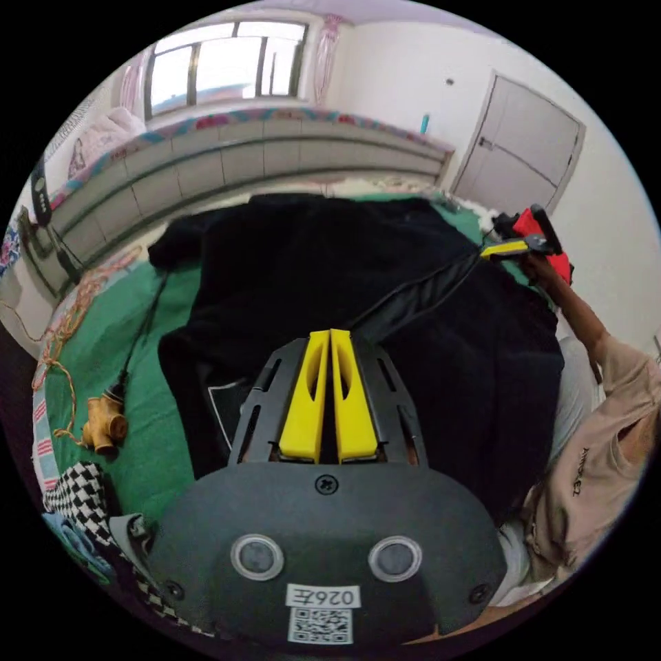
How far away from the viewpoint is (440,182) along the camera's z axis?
1.93 metres

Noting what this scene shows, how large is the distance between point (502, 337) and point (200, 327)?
1.692ft

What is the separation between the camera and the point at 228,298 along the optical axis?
26.6 centimetres

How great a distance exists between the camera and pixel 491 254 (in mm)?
455

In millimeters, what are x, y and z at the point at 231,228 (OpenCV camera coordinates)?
(-162, -172, 253)

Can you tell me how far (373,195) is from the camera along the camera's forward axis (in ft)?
2.02

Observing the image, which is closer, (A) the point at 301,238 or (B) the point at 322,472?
(B) the point at 322,472

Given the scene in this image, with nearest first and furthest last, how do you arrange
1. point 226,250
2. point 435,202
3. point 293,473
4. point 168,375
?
point 293,473 < point 168,375 < point 226,250 < point 435,202

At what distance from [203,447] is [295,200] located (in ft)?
1.38

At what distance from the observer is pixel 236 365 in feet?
0.67

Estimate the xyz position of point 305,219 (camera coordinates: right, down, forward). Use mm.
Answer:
(-49, -200, 292)

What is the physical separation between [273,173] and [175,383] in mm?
1286

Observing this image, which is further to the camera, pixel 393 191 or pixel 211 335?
pixel 393 191

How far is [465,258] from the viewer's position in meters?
0.43

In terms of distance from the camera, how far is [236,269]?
0.27m

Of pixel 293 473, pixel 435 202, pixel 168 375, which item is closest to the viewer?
pixel 293 473

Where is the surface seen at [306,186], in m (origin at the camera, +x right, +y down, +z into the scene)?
(-0.108, -0.590, 0.621)

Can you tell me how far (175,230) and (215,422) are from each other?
367 millimetres

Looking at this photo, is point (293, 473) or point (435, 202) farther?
point (435, 202)

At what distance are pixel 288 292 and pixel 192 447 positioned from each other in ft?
0.79

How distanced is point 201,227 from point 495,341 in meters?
0.62

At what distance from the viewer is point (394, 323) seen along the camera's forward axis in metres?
0.28

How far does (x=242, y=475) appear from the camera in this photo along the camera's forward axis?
0.153 feet
